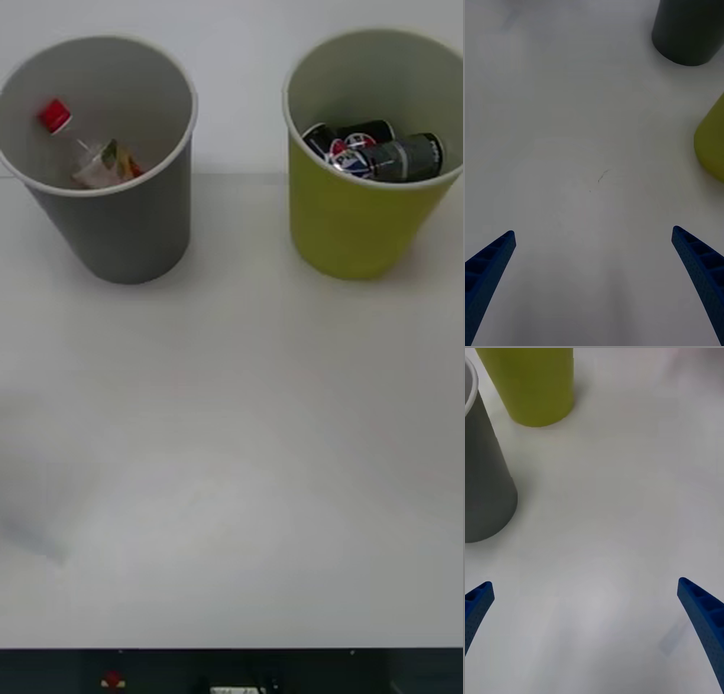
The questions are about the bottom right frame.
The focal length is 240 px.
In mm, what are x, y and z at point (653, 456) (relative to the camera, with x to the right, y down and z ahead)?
(120, -130, 497)

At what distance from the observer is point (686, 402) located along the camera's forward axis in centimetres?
56.0

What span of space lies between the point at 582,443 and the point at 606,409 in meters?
0.12

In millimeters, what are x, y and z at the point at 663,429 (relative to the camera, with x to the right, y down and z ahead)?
(149, -197, 527)

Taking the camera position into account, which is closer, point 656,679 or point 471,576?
point 656,679

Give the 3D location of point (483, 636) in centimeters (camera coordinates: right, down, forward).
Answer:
(-16.9, 17.6, 36.6)

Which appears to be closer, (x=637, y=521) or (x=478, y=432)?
(x=478, y=432)

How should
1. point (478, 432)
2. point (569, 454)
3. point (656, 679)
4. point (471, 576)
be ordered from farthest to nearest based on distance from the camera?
1. point (569, 454)
2. point (471, 576)
3. point (656, 679)
4. point (478, 432)

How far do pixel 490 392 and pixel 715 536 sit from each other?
60.7 centimetres

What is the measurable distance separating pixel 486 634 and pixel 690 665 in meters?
0.30

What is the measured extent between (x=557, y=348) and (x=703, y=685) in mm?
564

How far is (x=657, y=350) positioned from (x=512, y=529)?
60.7 cm

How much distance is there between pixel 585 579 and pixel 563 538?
81mm

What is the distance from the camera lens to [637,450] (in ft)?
1.66

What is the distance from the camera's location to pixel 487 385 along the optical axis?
606mm

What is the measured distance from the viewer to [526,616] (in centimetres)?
37.6

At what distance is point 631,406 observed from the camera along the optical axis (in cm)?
55.9

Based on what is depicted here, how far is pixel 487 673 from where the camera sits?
345mm

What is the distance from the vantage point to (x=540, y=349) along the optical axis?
38.7 centimetres

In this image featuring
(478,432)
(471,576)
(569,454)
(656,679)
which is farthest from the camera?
(569,454)

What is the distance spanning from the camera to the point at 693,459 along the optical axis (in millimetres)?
492

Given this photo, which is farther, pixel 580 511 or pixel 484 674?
pixel 580 511

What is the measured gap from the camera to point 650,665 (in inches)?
13.62
